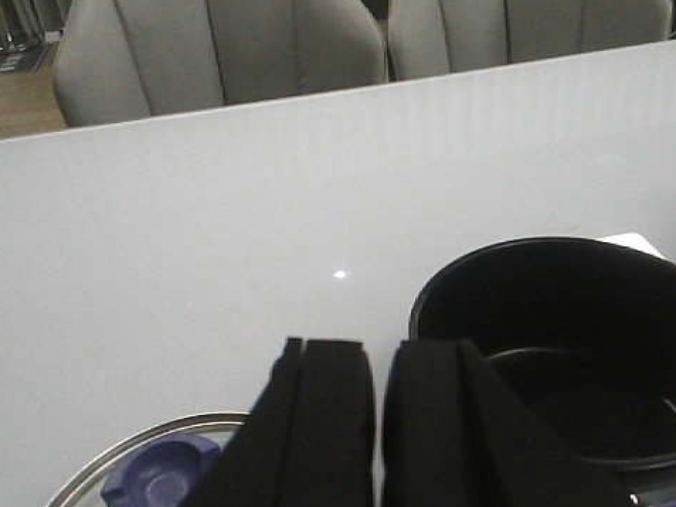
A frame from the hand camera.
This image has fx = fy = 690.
[request] What's the distance to the spot at pixel (581, 114) from the camera position? In centimetres, please. Number only.
[reply] 77.3
[request] how far away is the spot at pixel (306, 459) from the camera in this shot
In centimetres, please. Number only.
[reply] 8.4
[request] Tell me which of the spot at pixel (610, 9) and the spot at pixel (347, 183) sits nearer to the lens.
[reply] spot at pixel (347, 183)
